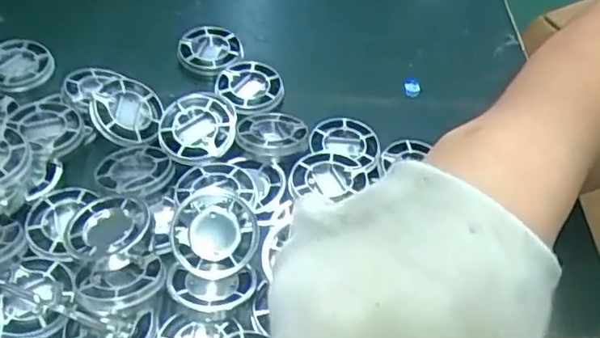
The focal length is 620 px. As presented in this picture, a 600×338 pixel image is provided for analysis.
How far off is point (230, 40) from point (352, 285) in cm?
25.0

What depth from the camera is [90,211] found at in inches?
11.37

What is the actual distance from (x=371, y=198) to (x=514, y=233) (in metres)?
0.05

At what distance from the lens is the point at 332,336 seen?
0.17 meters

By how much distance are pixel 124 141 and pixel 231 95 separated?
6.7 cm

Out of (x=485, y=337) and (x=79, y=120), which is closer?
(x=485, y=337)

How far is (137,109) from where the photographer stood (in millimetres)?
342

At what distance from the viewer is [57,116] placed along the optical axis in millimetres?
327

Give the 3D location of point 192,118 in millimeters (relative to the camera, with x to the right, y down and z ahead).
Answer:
(-57, -27, 328)

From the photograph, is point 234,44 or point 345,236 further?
point 234,44

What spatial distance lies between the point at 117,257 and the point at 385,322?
0.486ft

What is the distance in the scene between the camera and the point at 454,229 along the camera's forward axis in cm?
18.7

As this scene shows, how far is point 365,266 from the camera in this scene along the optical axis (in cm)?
18.1

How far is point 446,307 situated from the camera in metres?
0.17

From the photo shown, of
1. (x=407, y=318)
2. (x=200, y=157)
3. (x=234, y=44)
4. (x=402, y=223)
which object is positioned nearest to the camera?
(x=407, y=318)

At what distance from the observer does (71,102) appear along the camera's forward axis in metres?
0.33

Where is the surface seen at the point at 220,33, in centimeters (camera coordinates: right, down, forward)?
(-5.1, -8.6, 39.5)

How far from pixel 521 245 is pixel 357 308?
0.06m

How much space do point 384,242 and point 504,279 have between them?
0.04 m

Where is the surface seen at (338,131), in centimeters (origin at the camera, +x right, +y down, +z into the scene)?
(2.1, -2.1, 34.2)

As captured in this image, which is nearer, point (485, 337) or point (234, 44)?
point (485, 337)

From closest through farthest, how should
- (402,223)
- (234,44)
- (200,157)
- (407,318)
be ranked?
(407,318) → (402,223) → (200,157) → (234,44)

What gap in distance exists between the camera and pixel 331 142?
1.112 ft
